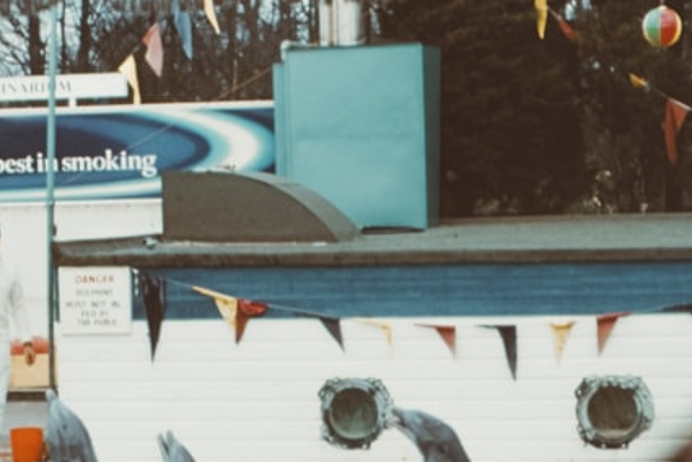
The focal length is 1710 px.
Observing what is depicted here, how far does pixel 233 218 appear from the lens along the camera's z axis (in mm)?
13192

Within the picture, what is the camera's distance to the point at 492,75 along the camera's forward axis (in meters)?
23.2

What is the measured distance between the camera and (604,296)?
491 inches

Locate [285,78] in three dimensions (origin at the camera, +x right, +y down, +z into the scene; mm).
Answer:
(-547, -1375, 15537)

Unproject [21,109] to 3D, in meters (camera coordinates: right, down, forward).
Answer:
(-3.98, -1.49, 20.97)

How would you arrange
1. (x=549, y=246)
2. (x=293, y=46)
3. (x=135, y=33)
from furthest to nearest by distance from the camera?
1. (x=135, y=33)
2. (x=293, y=46)
3. (x=549, y=246)

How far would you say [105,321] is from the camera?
1291cm

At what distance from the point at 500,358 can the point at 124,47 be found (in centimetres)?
2204

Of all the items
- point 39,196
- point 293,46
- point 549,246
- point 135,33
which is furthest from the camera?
point 135,33

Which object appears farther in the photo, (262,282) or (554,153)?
(554,153)

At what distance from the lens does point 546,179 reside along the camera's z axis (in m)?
23.4

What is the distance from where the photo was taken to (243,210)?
13.2 m

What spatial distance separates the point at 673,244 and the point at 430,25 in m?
11.0

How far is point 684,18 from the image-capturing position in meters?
23.8

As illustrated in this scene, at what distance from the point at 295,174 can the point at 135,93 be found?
15.6 feet

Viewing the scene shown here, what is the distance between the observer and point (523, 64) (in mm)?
23106

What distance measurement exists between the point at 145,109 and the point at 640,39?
7194mm

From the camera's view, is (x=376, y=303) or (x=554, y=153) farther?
(x=554, y=153)

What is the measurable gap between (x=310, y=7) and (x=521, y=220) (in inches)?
467

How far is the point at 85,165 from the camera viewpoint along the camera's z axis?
20403 mm

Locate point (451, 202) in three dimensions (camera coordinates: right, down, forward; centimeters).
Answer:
(144, -38, 2341)

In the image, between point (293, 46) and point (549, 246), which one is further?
point (293, 46)

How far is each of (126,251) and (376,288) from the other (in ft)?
6.25
